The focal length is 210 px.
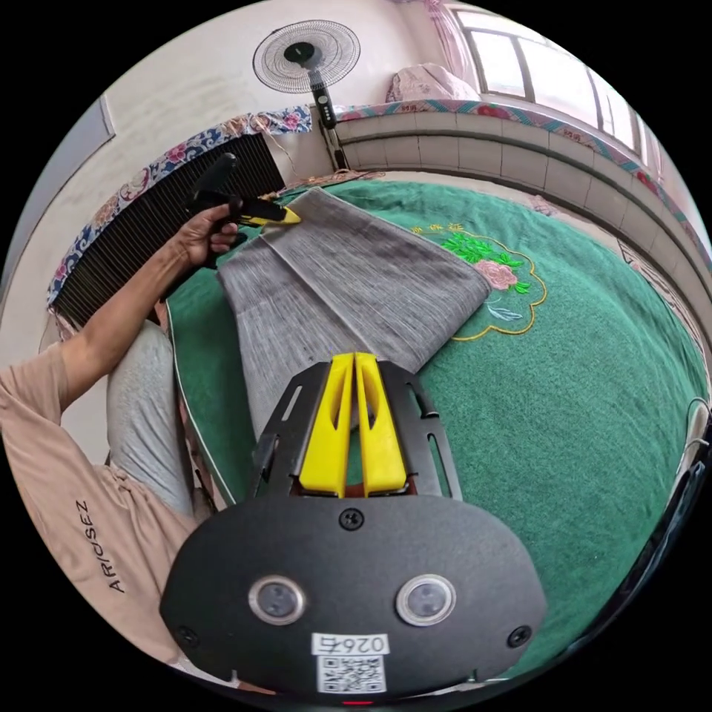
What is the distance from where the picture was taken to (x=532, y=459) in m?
0.172

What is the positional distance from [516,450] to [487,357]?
121mm

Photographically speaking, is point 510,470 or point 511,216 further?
point 511,216

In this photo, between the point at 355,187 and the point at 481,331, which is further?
the point at 355,187

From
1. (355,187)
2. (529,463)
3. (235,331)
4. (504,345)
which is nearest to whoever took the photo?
(529,463)

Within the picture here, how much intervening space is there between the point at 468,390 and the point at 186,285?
0.937 meters

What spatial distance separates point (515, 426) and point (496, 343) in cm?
11.3

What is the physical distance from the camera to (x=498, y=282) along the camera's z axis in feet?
0.993

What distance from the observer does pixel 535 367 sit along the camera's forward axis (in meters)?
0.218

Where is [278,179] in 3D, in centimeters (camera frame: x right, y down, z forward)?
(-56.1, -127.5, 107.1)

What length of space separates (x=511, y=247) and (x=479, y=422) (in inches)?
15.70

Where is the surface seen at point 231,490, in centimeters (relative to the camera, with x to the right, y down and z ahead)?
(-17.8, 17.9, 23.0)

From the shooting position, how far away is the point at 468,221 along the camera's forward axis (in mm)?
418

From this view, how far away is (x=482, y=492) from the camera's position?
0.175 meters

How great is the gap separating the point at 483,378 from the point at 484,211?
50.4 cm

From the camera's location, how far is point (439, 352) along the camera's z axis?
265 mm

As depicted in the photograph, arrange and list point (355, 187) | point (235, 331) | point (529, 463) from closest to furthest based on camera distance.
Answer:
point (529, 463) < point (235, 331) < point (355, 187)

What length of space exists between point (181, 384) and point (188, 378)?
0.087ft

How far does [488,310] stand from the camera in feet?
0.906

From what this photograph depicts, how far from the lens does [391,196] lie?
0.564 metres

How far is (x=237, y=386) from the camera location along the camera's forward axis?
311 mm

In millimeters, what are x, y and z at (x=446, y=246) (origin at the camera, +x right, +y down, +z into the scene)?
(187, -245, 385)

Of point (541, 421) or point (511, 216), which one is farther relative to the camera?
point (511, 216)
